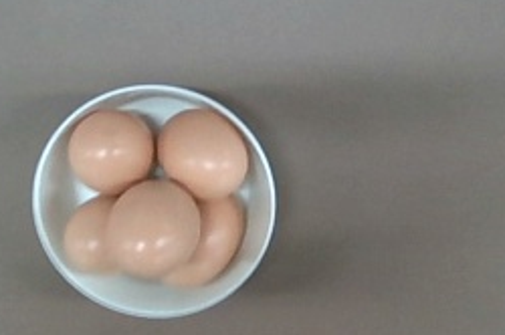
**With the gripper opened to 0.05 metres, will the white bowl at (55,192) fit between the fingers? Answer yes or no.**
No

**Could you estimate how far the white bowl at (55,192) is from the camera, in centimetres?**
39.8

